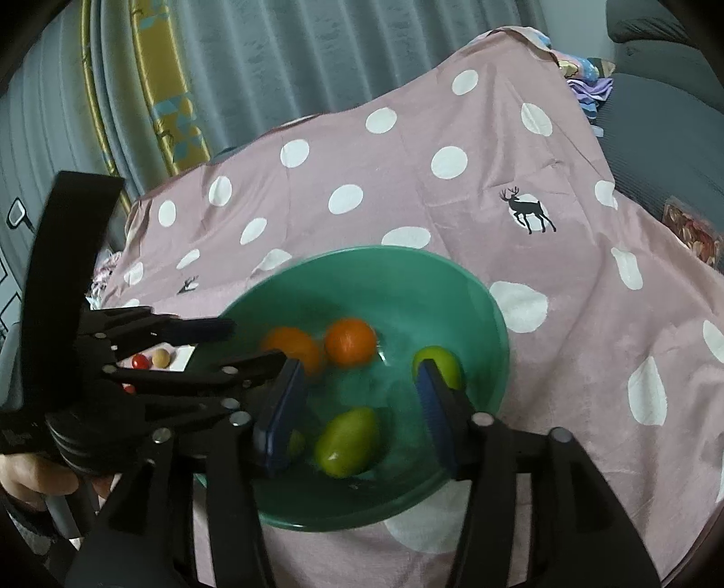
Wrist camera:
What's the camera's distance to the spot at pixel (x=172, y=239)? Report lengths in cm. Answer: 59.9
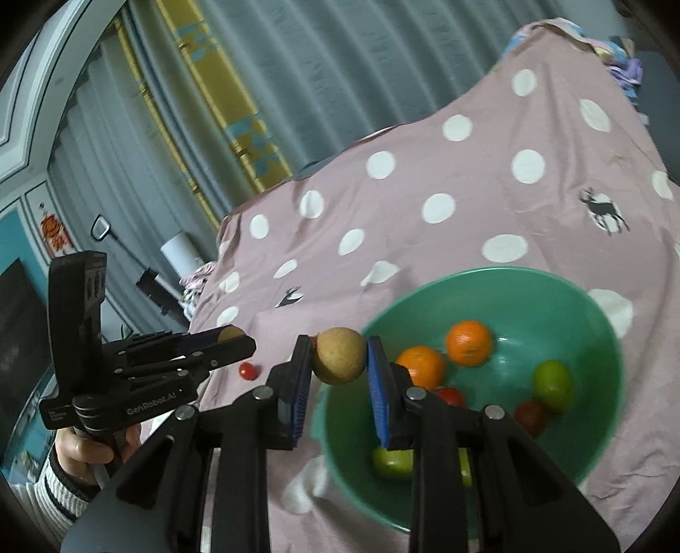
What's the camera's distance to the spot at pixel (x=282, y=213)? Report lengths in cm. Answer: 68.8
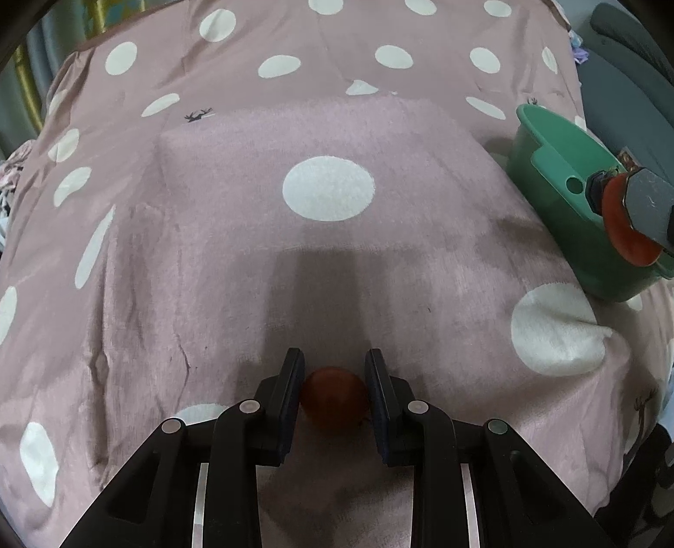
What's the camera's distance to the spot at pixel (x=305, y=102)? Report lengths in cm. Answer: 21.1
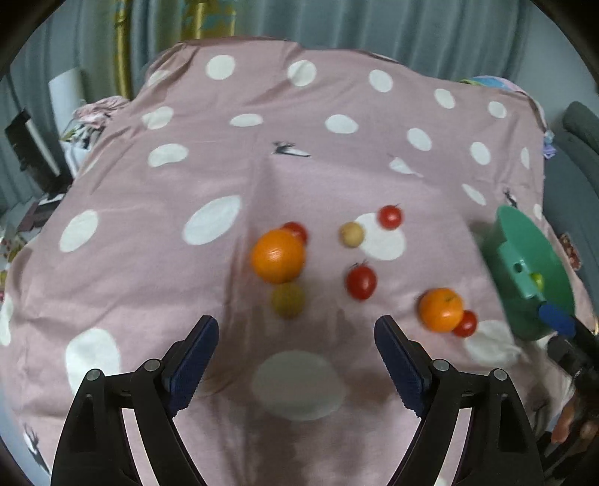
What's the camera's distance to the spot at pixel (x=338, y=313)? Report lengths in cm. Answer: 19.4
